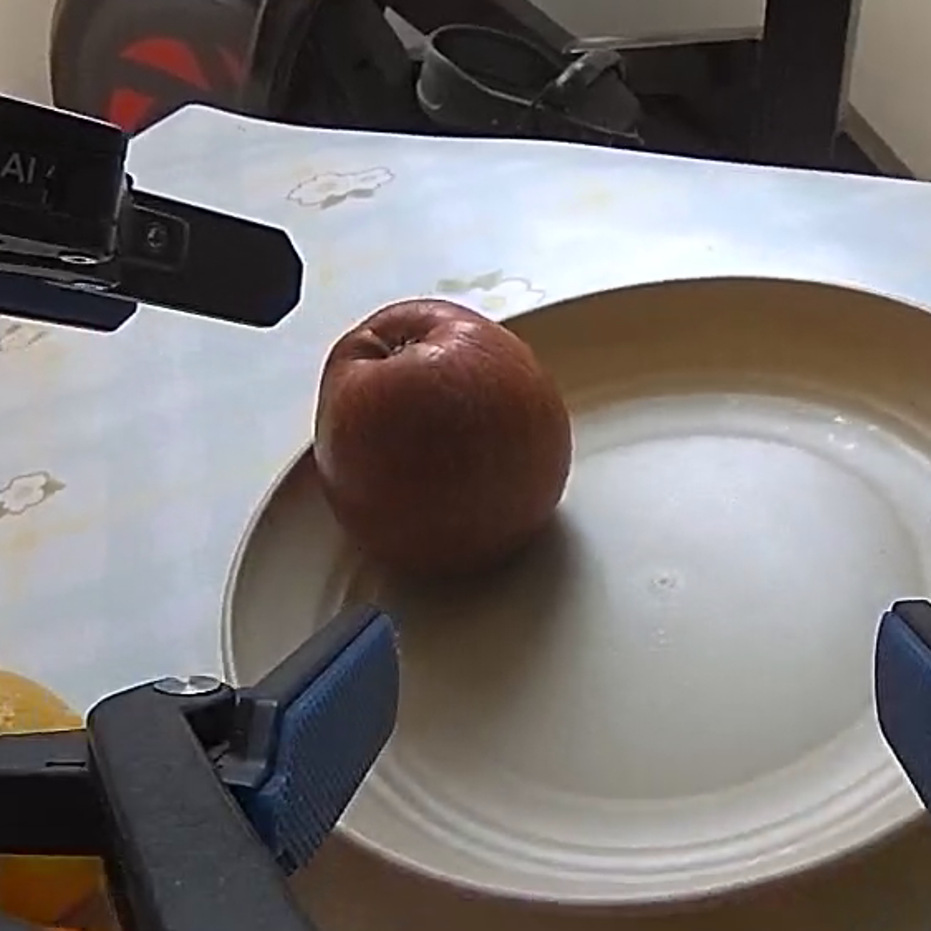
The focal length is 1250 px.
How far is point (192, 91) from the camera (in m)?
1.08
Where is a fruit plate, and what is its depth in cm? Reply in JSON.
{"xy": [640, 714], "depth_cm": 25.7}
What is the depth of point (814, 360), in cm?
33.4
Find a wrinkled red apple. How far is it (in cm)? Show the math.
Position in the image: (438, 416)
Edges: (443, 302), (443, 578)
Size in pixels = 578 - 302 = 276 px
True size: about 6.5 cm
Depth = focal length * true size / size in pixels = 1250 * 6.5 / 276 = 29.4 cm
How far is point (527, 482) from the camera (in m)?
0.28
